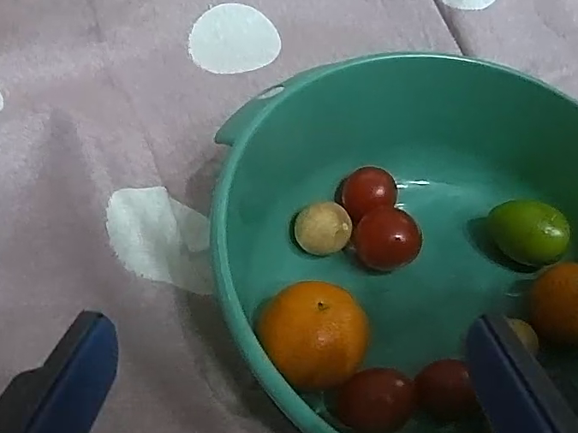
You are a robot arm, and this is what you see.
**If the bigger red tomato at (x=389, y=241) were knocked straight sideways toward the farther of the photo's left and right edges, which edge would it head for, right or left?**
Left

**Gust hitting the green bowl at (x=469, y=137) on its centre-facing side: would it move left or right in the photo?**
Right

